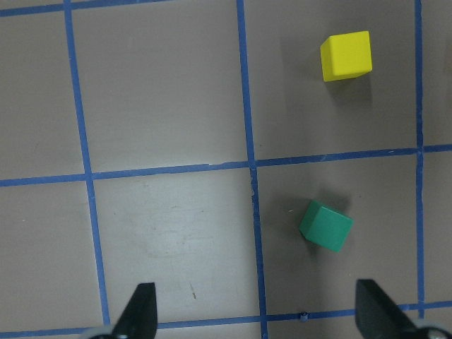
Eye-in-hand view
Homework: given the wrist camera view, must the robot's hand move up or down to point directly at the yellow cube at (346, 56)?
Up.
If the end effector travels 180 mm straight along where it's pointed, does it stop short of the green cube at (323, 225)?
Yes.
Determine whether the green cube at (323, 225) is positioned to the right of the gripper in the frame.
Yes.
How far must you still advance to be level with the yellow cube at (346, 56)?
275 mm.
How far across, left or right, is the yellow cube at (346, 56) from the jaws?
Right 135 mm.
